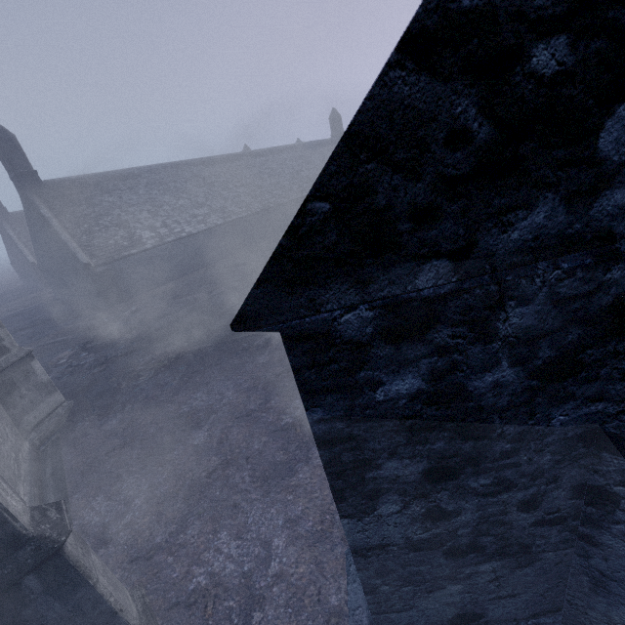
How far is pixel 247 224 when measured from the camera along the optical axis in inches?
1197

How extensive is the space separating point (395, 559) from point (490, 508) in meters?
0.60

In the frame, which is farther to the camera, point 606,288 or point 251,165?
point 251,165

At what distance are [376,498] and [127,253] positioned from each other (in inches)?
1001

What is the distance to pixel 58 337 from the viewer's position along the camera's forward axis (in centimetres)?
1809

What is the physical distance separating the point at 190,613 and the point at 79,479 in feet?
15.7

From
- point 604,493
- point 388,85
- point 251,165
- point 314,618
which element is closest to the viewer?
point 388,85

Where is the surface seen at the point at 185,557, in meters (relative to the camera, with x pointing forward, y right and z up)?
(5.19, -2.12, -4.06)

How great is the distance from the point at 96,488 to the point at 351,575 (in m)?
7.10

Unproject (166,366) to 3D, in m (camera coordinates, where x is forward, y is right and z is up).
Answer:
(11.59, -5.41, -2.01)

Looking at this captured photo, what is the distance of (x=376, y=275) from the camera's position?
1.05 metres

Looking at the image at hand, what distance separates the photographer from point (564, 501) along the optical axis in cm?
153

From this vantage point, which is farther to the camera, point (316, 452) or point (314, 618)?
point (316, 452)

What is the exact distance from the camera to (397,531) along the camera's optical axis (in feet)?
5.29

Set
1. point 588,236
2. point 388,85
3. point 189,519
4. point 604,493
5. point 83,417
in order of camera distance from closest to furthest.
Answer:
point 388,85 < point 588,236 < point 604,493 < point 189,519 < point 83,417

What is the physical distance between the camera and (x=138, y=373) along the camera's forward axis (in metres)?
11.6

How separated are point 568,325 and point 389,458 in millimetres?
885

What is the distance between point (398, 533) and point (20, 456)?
9.81 metres

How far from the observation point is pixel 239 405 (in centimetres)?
849

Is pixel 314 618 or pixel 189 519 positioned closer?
pixel 314 618

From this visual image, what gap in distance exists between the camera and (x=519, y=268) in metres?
1.07

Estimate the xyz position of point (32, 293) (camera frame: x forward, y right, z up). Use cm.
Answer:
(3600, -3223, 219)

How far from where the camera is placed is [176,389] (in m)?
10.0
